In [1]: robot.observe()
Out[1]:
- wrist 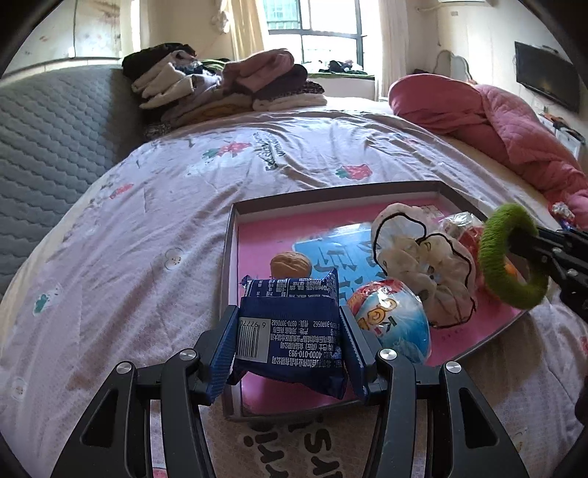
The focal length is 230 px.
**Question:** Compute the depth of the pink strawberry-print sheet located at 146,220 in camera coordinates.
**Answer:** roughly 29.3 centimeters

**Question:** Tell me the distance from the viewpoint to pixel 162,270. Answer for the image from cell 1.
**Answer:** roughly 21.4 centimeters

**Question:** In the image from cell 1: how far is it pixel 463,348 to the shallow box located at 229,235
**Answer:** roughly 23.7 centimeters

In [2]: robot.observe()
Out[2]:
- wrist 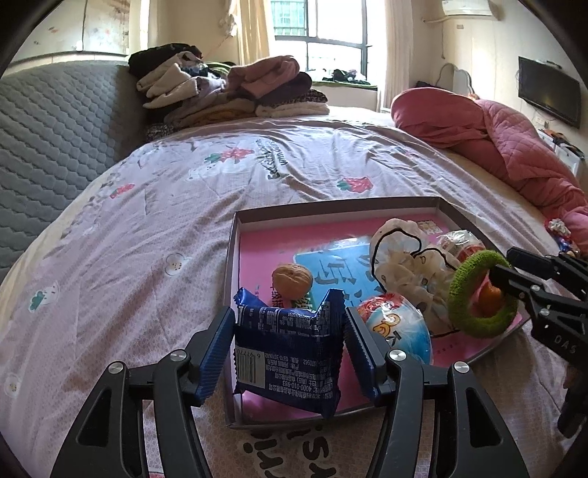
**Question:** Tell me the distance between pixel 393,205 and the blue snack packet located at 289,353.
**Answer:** roughly 26.1 centimeters

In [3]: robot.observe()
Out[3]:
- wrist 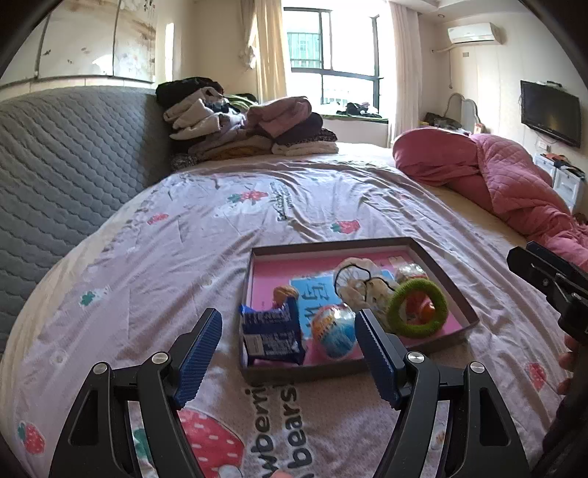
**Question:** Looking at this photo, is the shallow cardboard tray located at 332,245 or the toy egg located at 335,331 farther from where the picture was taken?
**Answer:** the shallow cardboard tray

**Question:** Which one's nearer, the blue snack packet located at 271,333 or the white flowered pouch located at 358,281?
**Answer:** the blue snack packet

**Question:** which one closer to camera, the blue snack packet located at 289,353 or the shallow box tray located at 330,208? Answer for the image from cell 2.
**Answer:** the blue snack packet

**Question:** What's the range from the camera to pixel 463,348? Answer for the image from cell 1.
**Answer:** roughly 12.8 centimeters

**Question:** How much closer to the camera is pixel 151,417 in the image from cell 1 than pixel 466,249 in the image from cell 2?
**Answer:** 5.9 centimeters

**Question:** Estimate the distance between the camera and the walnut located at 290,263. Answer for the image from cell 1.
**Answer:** roughly 18.3 centimeters

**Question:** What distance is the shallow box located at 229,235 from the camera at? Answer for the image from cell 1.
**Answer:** roughly 22.1 centimeters

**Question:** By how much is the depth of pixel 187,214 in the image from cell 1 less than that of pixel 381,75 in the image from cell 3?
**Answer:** 224.2 centimeters

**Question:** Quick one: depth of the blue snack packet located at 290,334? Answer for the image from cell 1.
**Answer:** roughly 10.0 centimeters

